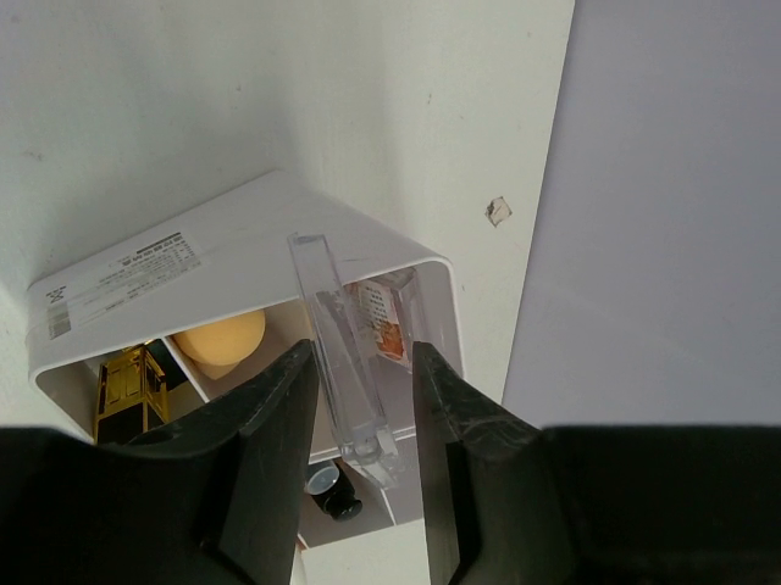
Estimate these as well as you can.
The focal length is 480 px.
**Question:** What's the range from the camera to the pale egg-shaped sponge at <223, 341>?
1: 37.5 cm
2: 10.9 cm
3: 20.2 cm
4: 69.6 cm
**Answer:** 3

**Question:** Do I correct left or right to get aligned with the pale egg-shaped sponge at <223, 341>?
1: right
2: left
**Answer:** 2

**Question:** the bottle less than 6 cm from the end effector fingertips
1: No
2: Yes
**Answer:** 1

